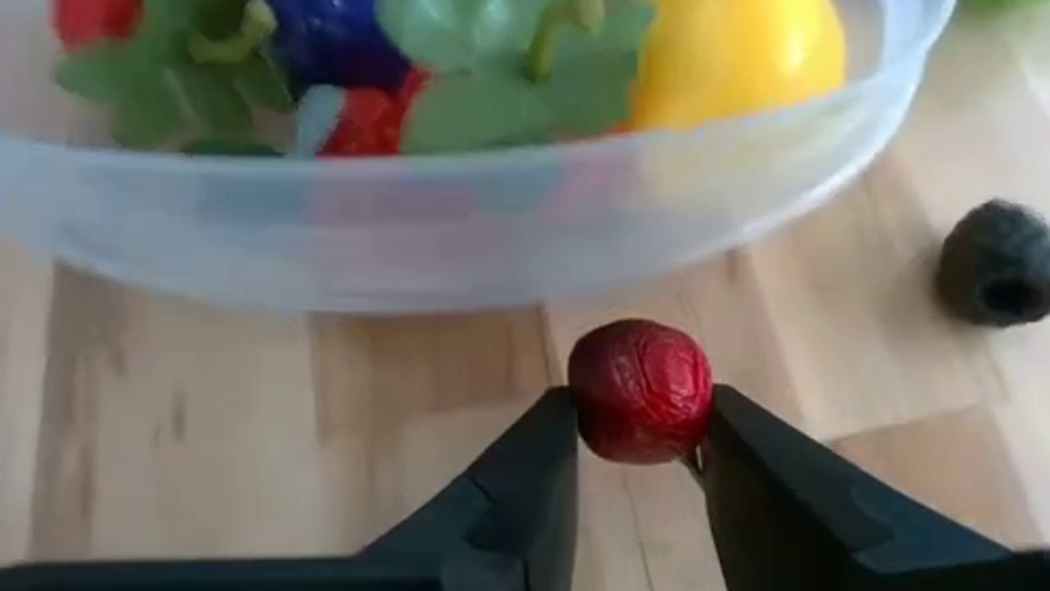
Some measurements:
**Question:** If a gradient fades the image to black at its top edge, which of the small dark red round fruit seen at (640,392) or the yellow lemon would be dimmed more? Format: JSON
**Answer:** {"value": "the yellow lemon"}

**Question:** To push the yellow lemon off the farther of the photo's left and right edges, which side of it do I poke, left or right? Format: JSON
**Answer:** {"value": "right"}

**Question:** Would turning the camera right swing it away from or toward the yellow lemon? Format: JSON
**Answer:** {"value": "toward"}

